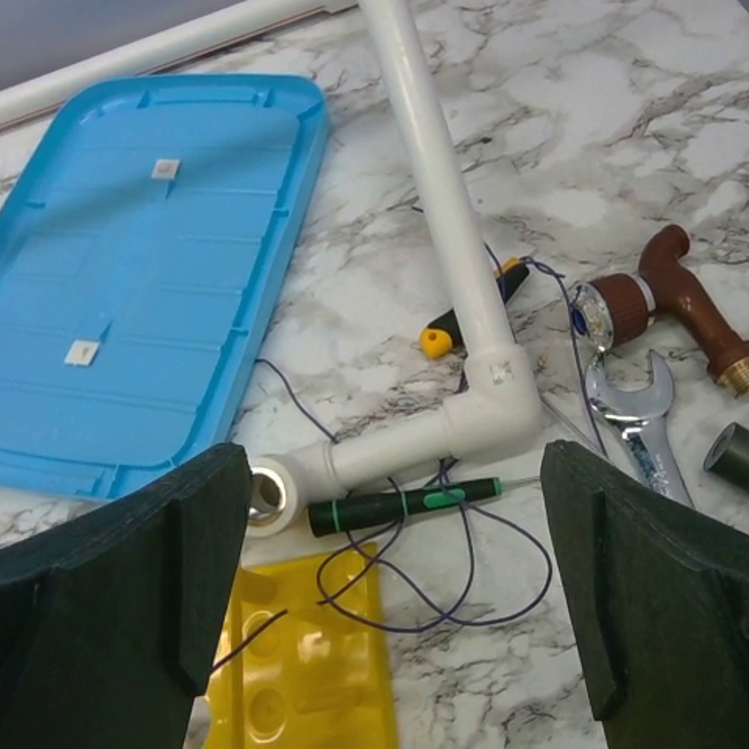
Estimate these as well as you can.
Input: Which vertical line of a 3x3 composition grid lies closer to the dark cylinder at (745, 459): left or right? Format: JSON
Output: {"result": "right"}
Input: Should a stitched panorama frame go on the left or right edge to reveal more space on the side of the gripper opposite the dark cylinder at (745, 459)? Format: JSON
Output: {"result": "left"}
